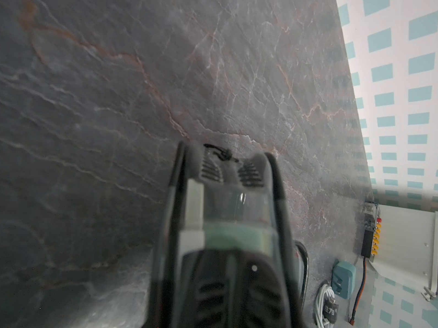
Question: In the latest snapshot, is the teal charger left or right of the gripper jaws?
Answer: Right.

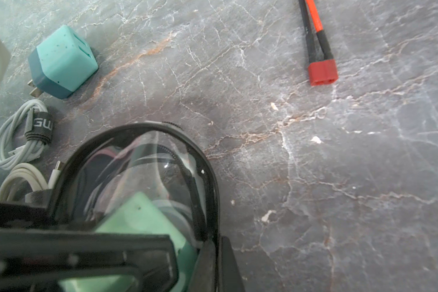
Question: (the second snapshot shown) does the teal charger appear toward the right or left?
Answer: Left.

